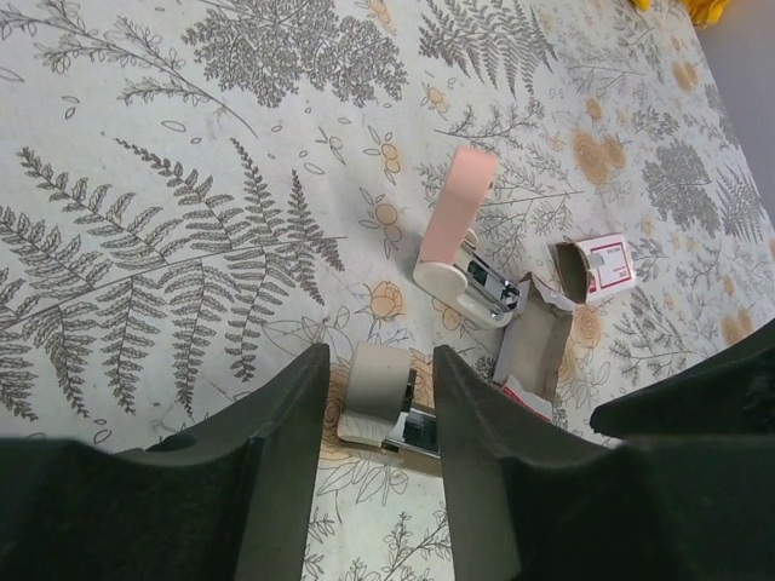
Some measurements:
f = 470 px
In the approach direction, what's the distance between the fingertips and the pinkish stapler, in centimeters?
Around 6.3 centimeters forward.

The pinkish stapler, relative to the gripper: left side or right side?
The answer is right.

